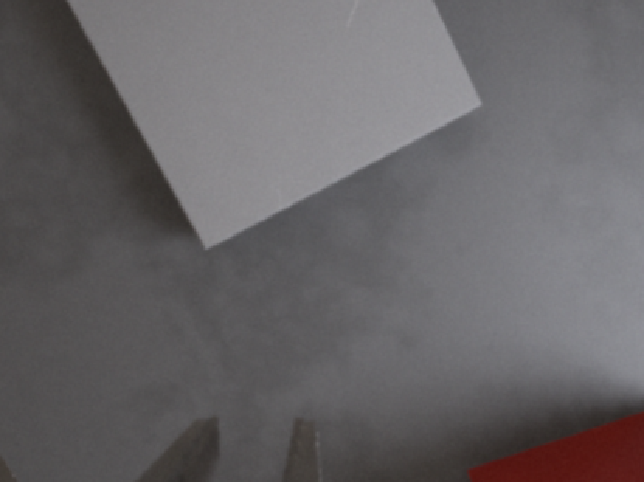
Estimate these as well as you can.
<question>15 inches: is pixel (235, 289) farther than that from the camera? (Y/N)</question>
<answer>N</answer>
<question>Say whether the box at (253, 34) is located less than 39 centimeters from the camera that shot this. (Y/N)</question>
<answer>Y</answer>
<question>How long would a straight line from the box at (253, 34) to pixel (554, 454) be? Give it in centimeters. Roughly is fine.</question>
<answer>about 19 centimeters</answer>
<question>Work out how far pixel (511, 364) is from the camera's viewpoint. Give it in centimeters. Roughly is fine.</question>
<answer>about 21 centimeters</answer>
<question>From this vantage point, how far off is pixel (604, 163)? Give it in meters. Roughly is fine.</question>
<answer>about 0.20 meters</answer>
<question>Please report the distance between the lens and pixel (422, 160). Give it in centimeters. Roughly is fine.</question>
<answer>about 20 centimeters</answer>
